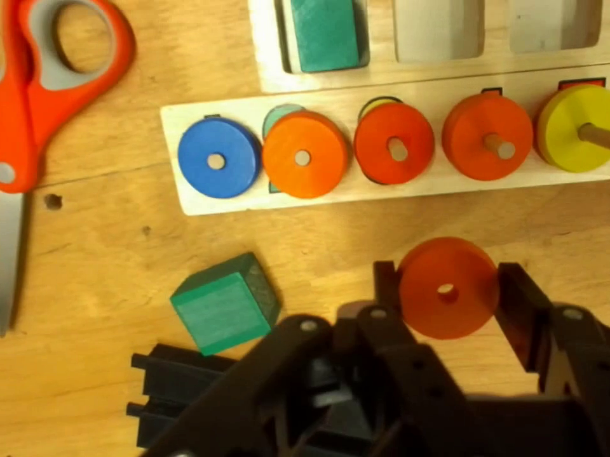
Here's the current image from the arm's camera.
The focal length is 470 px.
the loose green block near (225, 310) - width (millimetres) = 48
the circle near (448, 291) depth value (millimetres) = 172
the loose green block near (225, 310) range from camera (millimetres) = 234
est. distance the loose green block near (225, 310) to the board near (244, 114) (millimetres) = 97
